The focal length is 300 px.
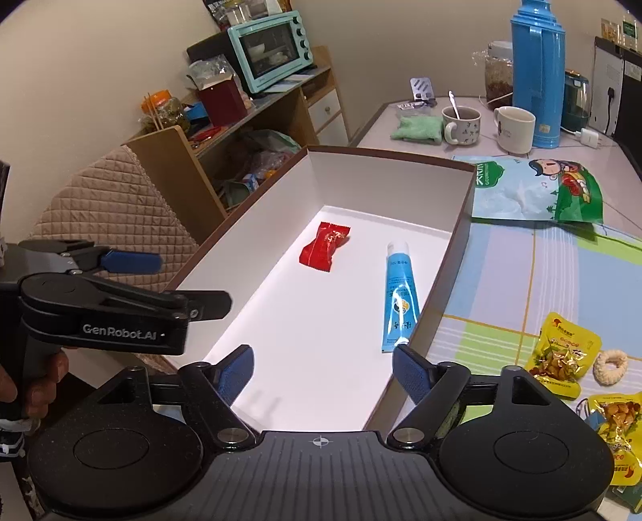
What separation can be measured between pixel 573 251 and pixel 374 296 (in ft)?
1.00

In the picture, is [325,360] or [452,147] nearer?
[325,360]

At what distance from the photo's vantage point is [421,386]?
99mm

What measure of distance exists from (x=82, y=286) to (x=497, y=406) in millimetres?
167

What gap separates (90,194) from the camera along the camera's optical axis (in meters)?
0.61

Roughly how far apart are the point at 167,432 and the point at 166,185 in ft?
3.12

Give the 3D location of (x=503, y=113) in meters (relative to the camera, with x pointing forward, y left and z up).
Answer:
(0.463, -0.378, 0.339)

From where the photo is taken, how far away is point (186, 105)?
95.2 centimetres

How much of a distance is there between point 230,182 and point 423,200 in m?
0.85

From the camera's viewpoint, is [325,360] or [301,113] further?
[301,113]

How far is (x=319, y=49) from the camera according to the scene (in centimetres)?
108.4

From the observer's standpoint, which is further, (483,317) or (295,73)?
(295,73)

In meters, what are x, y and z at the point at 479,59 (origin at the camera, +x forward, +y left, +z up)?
(0.557, -0.427, 0.585)

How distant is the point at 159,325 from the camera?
116 millimetres

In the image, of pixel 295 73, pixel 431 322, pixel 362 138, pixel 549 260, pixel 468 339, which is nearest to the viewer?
pixel 431 322

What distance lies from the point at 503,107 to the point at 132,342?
27.44 inches

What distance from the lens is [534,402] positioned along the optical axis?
67mm

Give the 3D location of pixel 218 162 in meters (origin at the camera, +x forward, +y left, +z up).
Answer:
(1.212, 0.452, 0.516)

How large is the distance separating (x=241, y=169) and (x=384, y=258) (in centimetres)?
95.6

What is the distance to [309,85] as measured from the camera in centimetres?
116.2

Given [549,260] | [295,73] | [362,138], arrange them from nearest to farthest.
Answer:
[549,260], [362,138], [295,73]

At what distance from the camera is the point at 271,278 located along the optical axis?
16.49 inches

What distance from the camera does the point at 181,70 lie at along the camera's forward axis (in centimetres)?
90.3
